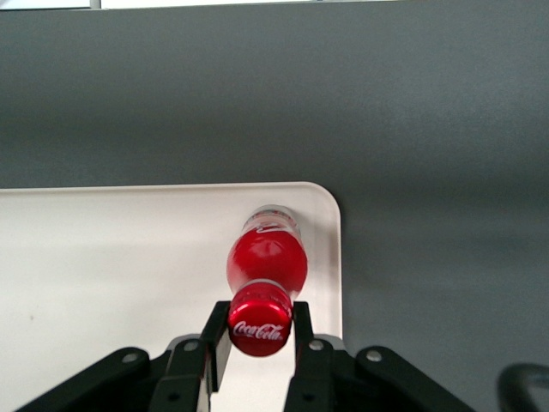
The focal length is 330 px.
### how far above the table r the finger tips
6.8 inches

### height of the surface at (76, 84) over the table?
0.0 inches

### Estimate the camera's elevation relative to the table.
12.9 inches

